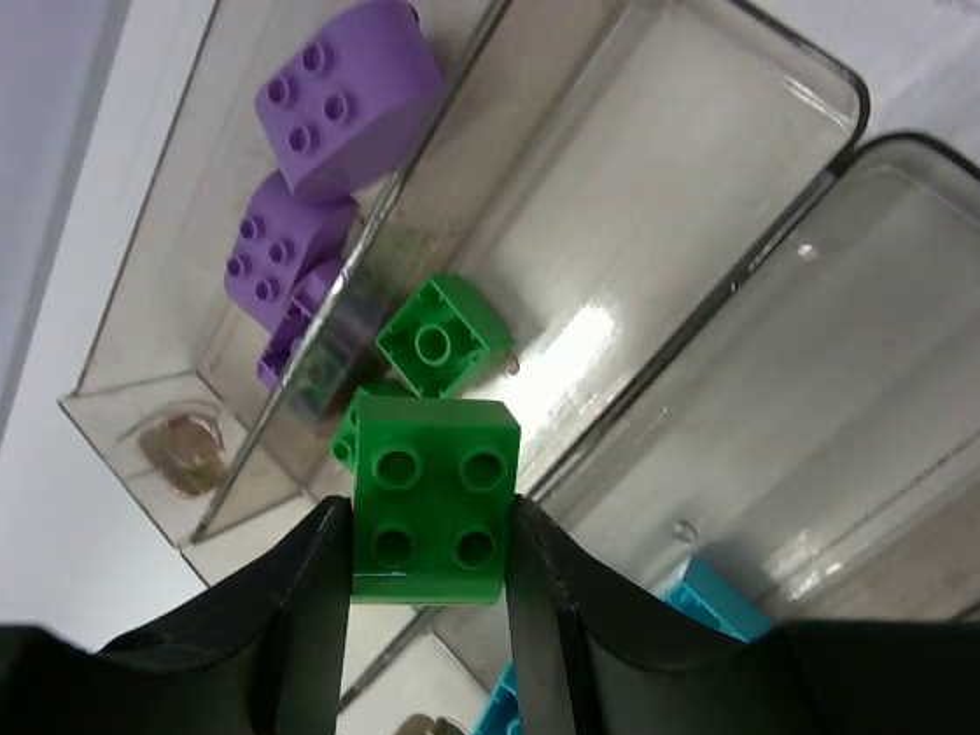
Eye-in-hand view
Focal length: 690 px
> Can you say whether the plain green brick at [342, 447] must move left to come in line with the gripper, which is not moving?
No
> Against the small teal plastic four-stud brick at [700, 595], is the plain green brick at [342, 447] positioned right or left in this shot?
Left
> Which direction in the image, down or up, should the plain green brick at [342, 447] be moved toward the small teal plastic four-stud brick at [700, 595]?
Down
